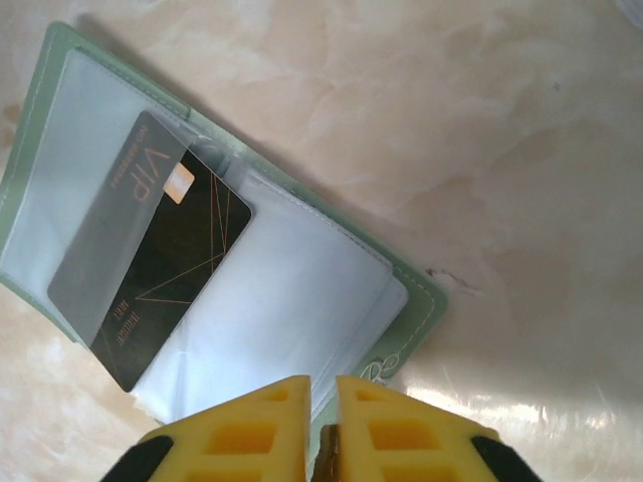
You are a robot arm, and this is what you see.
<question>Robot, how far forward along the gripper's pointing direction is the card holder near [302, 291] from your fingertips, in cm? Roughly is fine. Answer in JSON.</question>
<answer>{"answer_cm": 4}</answer>
